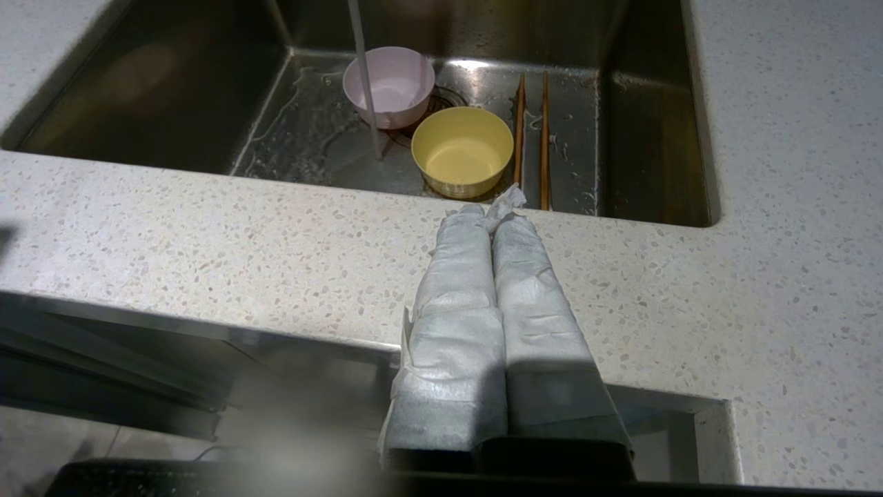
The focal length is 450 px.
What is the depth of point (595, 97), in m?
0.605
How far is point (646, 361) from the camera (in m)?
0.232
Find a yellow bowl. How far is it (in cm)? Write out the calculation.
Pixel: (461, 142)
Opposite edges: (412, 152), (512, 152)
Size in the image = 512 - 412 = 100 px
Physical size ≈ 12.4 cm
Depth = focal length * physical size / size in the image = 450 * 12.4 / 100 = 55.8 cm
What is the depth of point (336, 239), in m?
0.273
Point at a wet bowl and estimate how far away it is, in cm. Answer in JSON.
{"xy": [400, 67], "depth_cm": 64.1}
